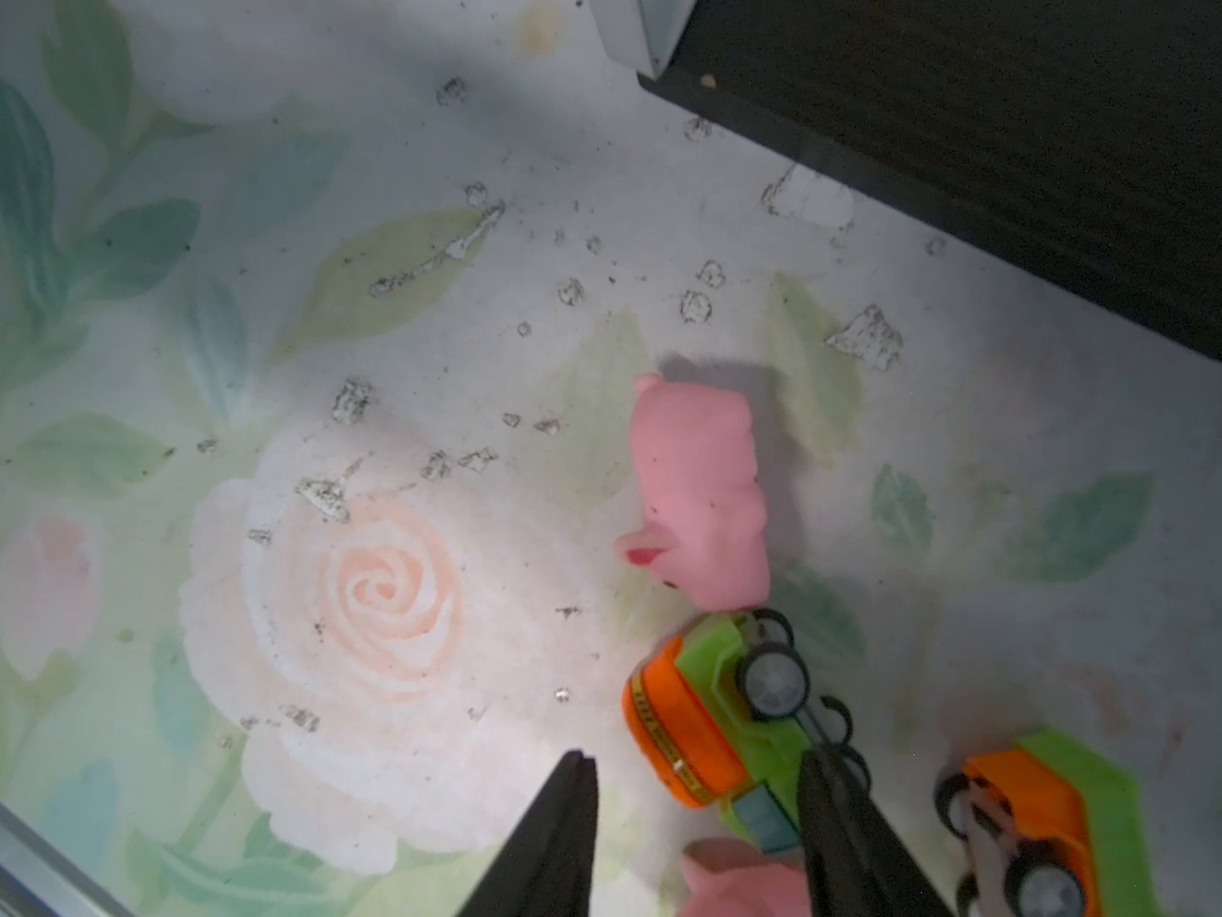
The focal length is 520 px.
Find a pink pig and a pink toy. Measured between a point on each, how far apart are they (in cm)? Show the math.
Pink pig: pixel (740, 883), depth: about 11.7 cm
Pink toy: pixel (699, 542), depth: about 11.1 cm
Difference across the image: about 7.4 cm
Depth difference = 11.7 - 11.1 = 0.6 cm
Straight-line distance = sqrt(difference across the image^2 + depth difference^2) = sqrt(7.4^2 + 0.6^2) = 7.4 cm
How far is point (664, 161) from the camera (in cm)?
12.7
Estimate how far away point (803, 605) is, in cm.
12.4
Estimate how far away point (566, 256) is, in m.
0.13
